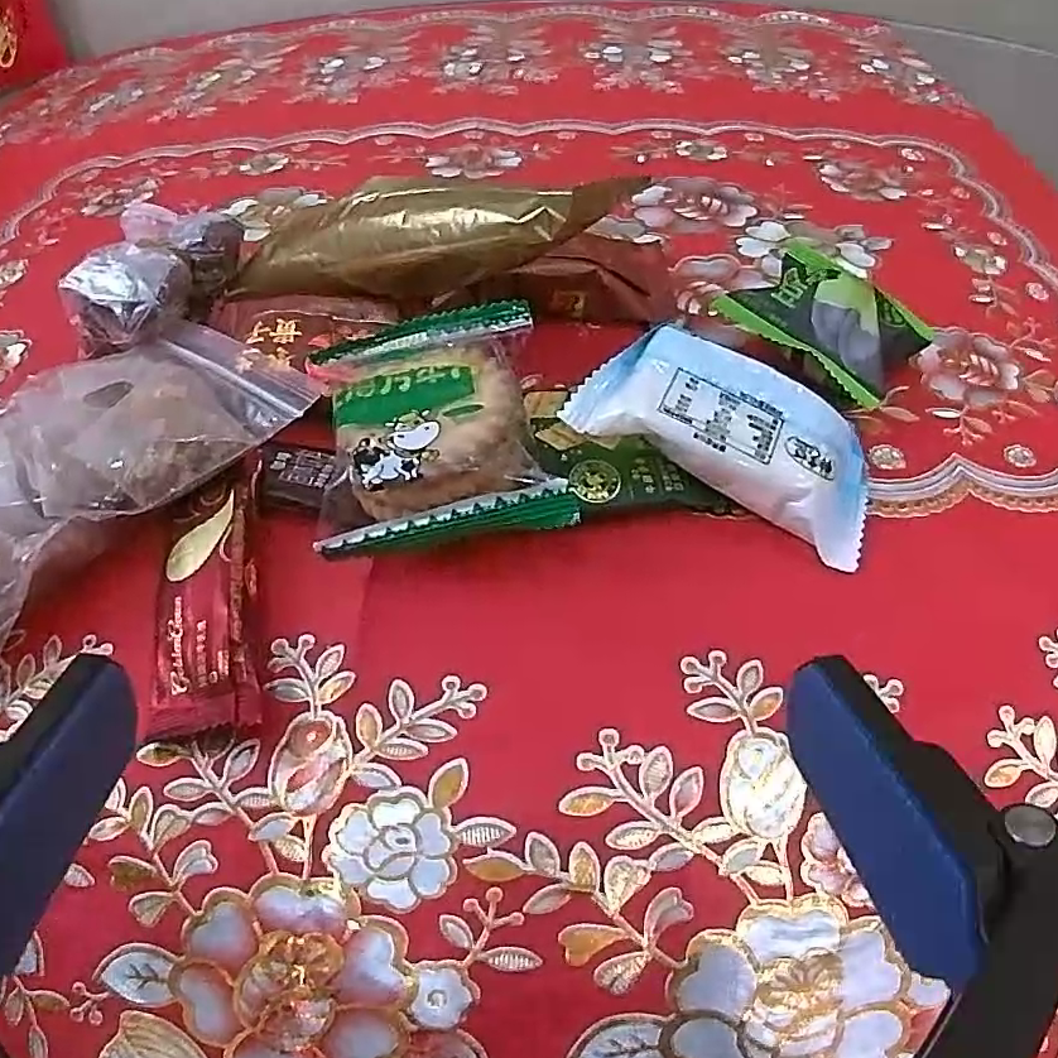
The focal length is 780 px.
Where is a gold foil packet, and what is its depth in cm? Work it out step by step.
Pixel: (395, 237)
Edges: (439, 182), (439, 296)
Apparent span = 296 - 182 = 114 px
Physical span ≈ 3.4 cm
Depth = focal length * physical span / apparent span = 780 * 3.4 / 114 = 23.3 cm
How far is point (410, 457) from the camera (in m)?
0.183
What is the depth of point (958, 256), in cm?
27.9
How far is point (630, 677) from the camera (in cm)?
17.1
